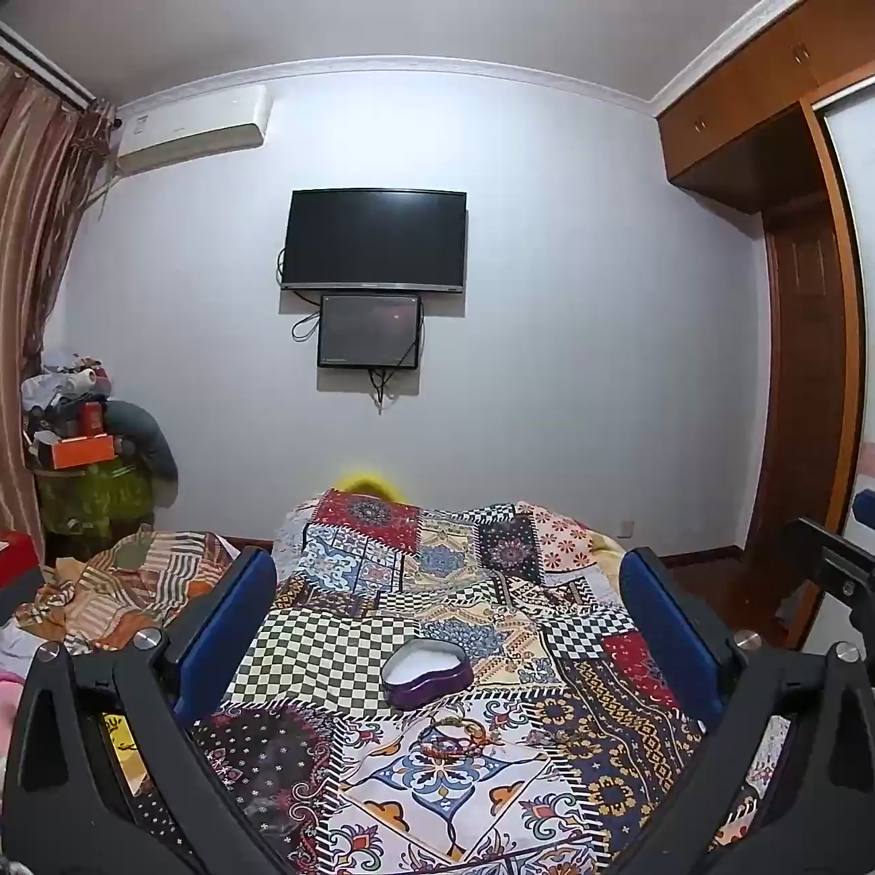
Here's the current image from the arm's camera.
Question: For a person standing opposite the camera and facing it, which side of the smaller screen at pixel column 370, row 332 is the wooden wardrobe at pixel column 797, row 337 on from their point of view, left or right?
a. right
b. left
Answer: b

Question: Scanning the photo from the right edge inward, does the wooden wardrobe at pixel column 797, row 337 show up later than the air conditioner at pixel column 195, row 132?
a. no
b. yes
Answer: a

